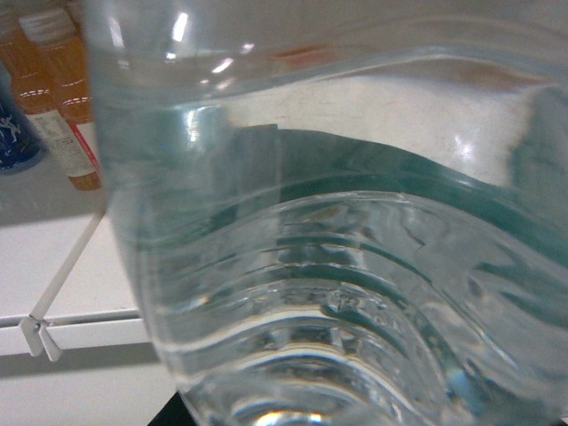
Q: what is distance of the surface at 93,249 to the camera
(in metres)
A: It's 0.367 m away.
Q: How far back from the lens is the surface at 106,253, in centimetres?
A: Roughly 36.1 cm.
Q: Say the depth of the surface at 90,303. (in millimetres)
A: Looks like 313 mm.
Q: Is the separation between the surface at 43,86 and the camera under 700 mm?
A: yes
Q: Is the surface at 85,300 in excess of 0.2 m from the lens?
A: yes
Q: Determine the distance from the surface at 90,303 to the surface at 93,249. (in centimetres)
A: It comes to 7.6 cm.
